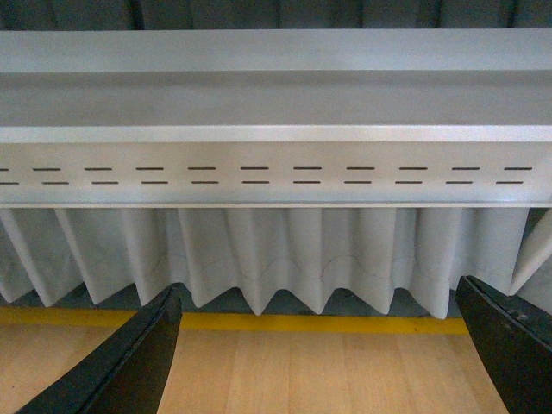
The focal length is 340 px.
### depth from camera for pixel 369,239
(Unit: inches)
About 28.6 in

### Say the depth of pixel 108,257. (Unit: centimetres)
About 76.1 cm

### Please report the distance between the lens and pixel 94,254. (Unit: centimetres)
About 76.9 cm

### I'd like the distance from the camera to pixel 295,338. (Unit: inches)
About 28.9 in

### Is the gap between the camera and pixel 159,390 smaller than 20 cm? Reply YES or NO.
YES

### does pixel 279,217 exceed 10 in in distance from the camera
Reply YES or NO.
YES

